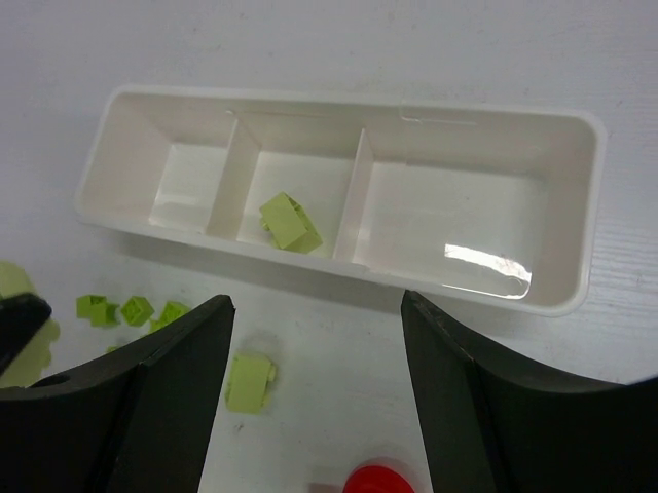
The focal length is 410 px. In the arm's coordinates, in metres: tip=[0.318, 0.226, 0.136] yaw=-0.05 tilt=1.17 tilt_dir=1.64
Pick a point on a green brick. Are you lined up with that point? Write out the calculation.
Green brick: at (247, 382)
Spot straight below the gripper: (374, 328)
Error right in the image ≈ -0.070 m
Error up in the image ≈ -0.032 m
Image right, in the arm's axes = (cos(yaw), sin(yaw)) = (cos(-0.05), sin(-0.05)) = (0.999, -0.050)
Image up, in the arm's axes = (-sin(yaw), cos(yaw)) = (0.050, 0.999)
Move = error right · image right + error up · image up = -0.070 · (0.999, -0.050) + (-0.032) · (0.050, 0.999) = (-0.072, -0.028) m
New position = tip + move = (0.318, 0.226) + (-0.072, -0.028) = (0.246, 0.198) m
Length of the move = √((-0.072)² + (-0.028)²) = 0.077 m
Lined up (within 0.02 m)? 0.077 ≥ 0.02, so no
